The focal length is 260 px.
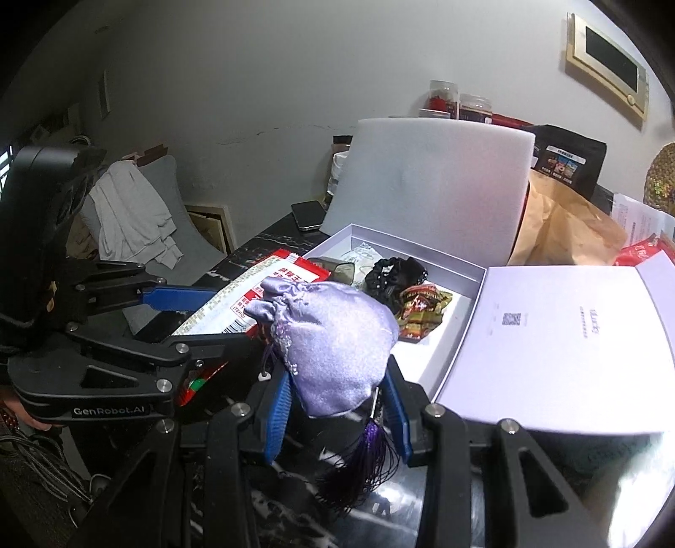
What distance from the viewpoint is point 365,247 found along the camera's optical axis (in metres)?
0.398

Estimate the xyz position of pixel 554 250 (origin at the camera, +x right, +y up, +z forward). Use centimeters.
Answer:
(29.4, 5.5, 25.4)

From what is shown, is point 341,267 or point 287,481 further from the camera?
point 341,267

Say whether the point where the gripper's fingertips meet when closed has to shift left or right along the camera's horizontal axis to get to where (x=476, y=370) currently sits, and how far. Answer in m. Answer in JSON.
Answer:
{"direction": "right", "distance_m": 0.114}

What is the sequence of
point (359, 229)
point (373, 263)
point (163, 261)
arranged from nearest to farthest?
1. point (373, 263)
2. point (359, 229)
3. point (163, 261)

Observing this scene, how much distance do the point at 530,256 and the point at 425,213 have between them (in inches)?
6.83

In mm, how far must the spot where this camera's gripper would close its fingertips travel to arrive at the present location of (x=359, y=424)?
135

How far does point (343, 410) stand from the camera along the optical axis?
97 millimetres

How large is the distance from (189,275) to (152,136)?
0.815 meters

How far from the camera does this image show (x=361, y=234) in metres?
0.408

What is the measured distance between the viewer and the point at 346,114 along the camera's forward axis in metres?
0.527

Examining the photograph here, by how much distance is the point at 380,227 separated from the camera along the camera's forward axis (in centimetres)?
41.8

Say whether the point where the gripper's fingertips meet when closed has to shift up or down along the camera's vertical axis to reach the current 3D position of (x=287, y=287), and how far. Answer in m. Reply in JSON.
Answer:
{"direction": "up", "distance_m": 0.038}

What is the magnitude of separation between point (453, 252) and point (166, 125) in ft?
4.138

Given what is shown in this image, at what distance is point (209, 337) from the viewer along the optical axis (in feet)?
0.417

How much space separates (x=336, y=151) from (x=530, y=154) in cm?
43.7

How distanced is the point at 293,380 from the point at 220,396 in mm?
201

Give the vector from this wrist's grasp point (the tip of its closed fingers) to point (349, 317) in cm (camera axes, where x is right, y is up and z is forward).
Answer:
(0.5, 2.6, -2.3)

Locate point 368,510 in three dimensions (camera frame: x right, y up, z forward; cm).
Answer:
(2.8, -18.6, 16.0)

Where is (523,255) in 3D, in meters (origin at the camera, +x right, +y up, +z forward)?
(0.258, 0.050, 0.287)

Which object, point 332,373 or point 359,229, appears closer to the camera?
point 332,373

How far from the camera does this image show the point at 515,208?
25.2 centimetres

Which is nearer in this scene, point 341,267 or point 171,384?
point 171,384

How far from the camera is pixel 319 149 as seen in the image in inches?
24.40

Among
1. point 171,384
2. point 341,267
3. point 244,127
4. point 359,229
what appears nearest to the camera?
point 171,384

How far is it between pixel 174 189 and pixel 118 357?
1019 mm

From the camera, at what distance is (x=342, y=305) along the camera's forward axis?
10.8 cm
